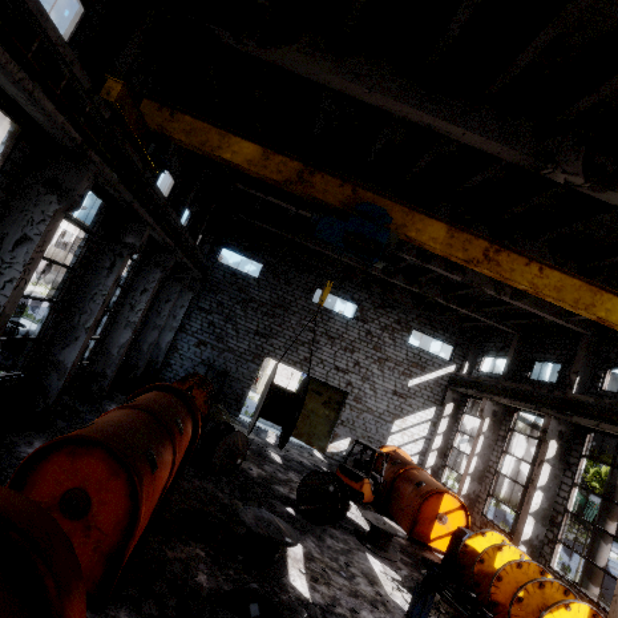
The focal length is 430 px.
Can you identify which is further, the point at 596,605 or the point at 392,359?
the point at 392,359

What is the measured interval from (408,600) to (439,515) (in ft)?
19.8

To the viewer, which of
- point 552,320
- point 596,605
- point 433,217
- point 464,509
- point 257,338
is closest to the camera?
point 433,217

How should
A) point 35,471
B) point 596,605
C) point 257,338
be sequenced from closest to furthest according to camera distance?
point 35,471
point 596,605
point 257,338

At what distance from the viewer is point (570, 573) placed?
1065 inches

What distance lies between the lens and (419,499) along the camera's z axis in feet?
58.5

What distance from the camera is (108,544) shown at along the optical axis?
6.80 metres

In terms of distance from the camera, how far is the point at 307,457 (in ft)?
76.6

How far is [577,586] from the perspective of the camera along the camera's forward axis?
51.5ft

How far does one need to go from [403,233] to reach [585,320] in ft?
41.3

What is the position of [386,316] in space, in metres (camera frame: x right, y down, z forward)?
(4.63, 0.37, 26.92)

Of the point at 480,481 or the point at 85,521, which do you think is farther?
the point at 480,481

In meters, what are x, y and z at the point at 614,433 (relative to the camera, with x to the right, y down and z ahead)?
(10.09, 4.05, 15.69)

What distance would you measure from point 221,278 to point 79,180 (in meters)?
18.2

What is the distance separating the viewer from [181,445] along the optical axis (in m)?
10.8

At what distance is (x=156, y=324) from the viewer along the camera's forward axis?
20535mm

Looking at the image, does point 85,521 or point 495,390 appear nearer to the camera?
point 85,521

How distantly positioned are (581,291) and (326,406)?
18535 mm

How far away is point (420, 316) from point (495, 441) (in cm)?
797

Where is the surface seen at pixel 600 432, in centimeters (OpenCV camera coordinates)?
(1042, 435, 1697)

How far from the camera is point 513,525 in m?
20.7

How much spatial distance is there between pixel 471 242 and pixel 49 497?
31.4 feet

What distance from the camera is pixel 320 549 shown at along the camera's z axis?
12805mm
